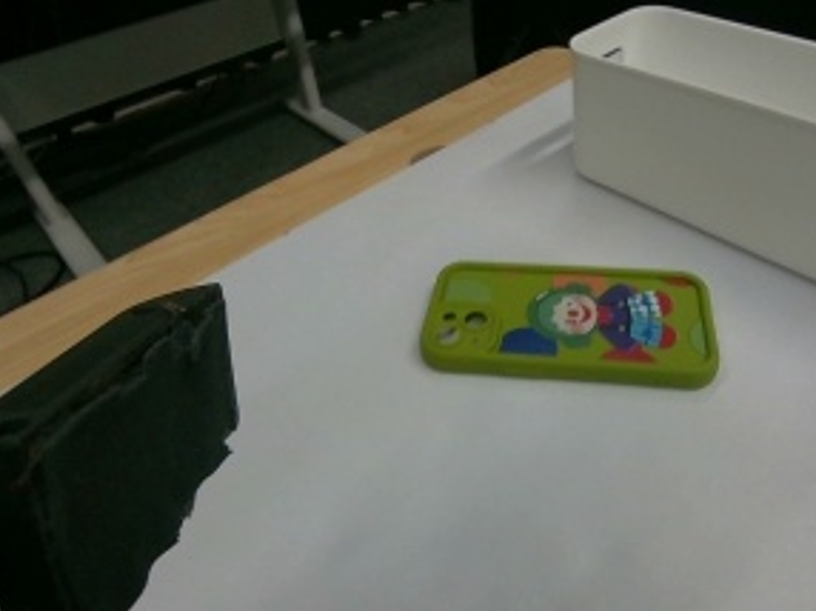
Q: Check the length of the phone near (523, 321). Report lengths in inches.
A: 5.9 inches
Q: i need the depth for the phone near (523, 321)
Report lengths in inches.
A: 13.0 inches
